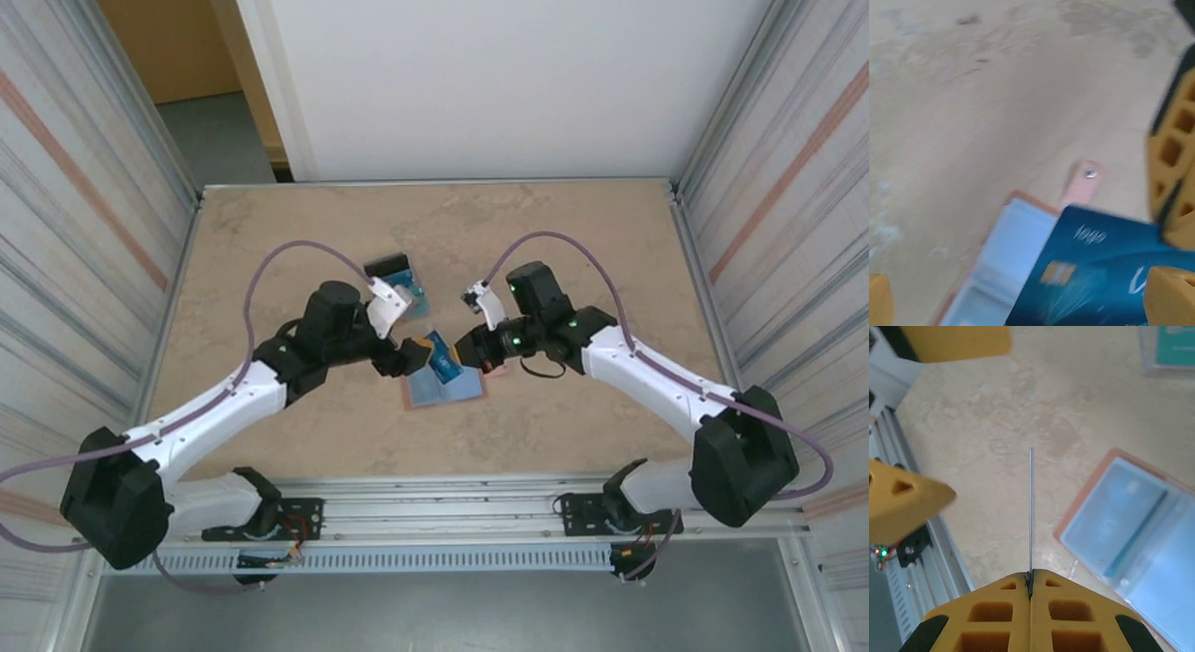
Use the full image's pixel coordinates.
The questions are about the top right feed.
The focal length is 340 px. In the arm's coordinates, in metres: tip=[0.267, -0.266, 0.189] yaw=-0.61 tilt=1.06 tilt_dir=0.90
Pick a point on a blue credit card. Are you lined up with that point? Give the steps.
Blue credit card: at (1112, 279)
Going straight down, the gripper lands at: (1003, 308)
Offset right in the picture ≈ 0.041 m
Offset up in the picture ≈ 0.010 m
Picture right, in the arm's axes = (cos(yaw), sin(yaw)) = (cos(-0.61), sin(-0.61)) = (0.820, -0.573)
Picture up, in the arm's axes = (-sin(yaw), cos(yaw)) = (0.573, 0.820)
Move = offset right * picture right + offset up * picture up = 0.041 * (0.820, -0.573) + 0.010 * (0.573, 0.820) = (0.039, -0.015) m
Goal = tip + move = (0.267, -0.266) + (0.039, -0.015) = (0.306, -0.281) m
Length of the move = sqrt(0.039^2 + (-0.015)^2) = 0.042 m
Lined up (within 0.02 m)? 0.042 >= 0.02, so no
